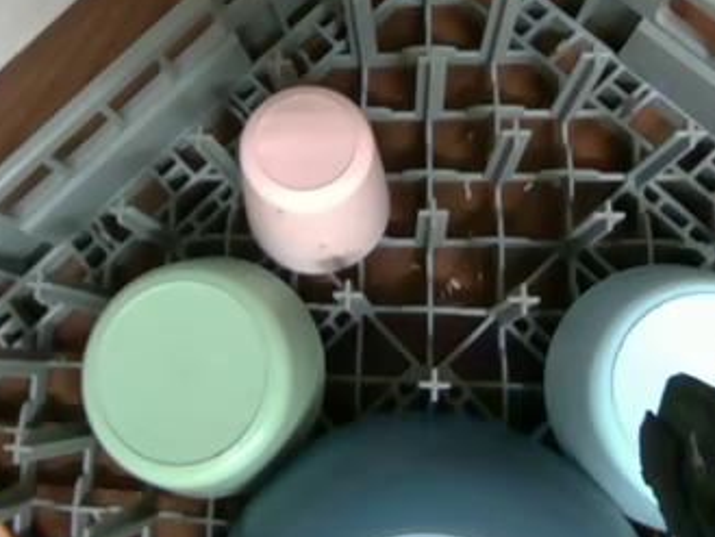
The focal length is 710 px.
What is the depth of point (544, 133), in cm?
40.1
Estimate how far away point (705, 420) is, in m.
0.08
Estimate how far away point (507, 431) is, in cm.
31.0
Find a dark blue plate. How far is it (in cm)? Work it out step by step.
Pixel: (440, 503)
Opposite edges: (257, 495), (605, 495)
Size in the image = 605 - 257 = 348 px
True size ≈ 14.6 cm
Depth = focal length × true size / size in the image = 710 × 14.6 / 348 = 29.8 cm
